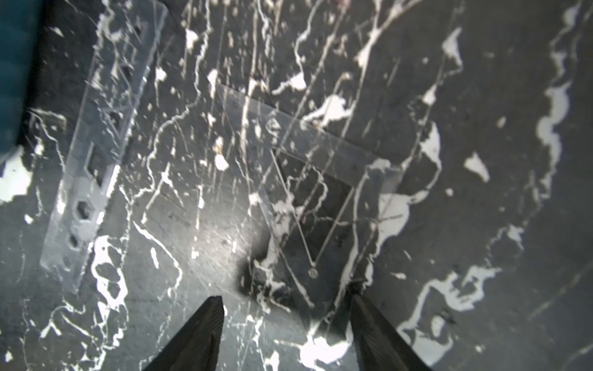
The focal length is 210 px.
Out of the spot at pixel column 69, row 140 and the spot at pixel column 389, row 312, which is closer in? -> The spot at pixel column 389, row 312.
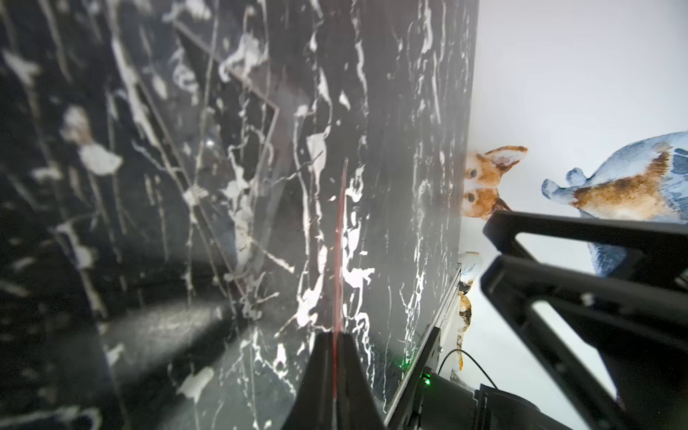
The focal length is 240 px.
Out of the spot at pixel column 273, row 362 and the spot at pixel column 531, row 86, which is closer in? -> The spot at pixel column 273, row 362.
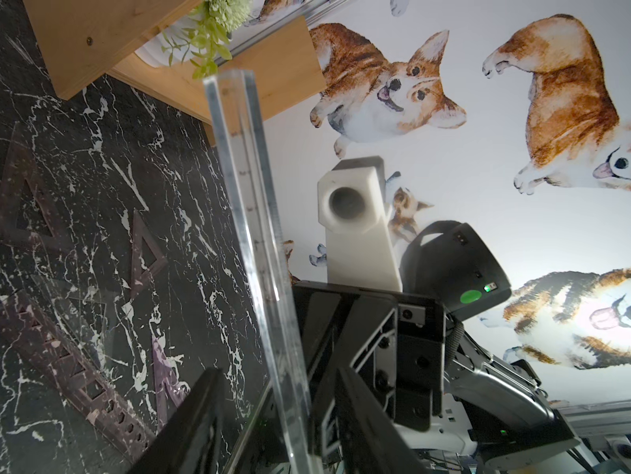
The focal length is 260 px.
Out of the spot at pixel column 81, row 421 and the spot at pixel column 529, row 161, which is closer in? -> The spot at pixel column 81, row 421.
